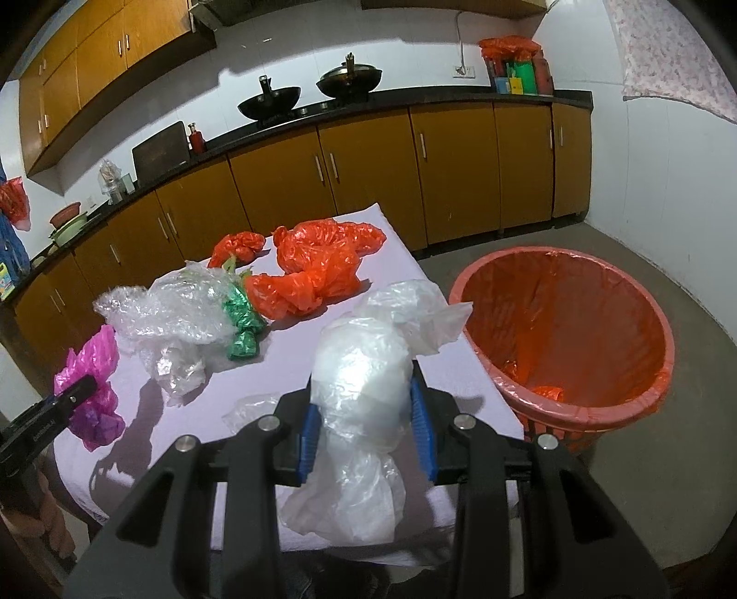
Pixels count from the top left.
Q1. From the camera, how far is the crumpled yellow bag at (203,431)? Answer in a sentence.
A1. I don't see a crumpled yellow bag.

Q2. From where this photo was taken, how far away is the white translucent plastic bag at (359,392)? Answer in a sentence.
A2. Measured from the camera, the white translucent plastic bag at (359,392) is 0.093 metres away.

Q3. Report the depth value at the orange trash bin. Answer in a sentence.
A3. The z-distance from the camera to the orange trash bin is 0.344 metres.

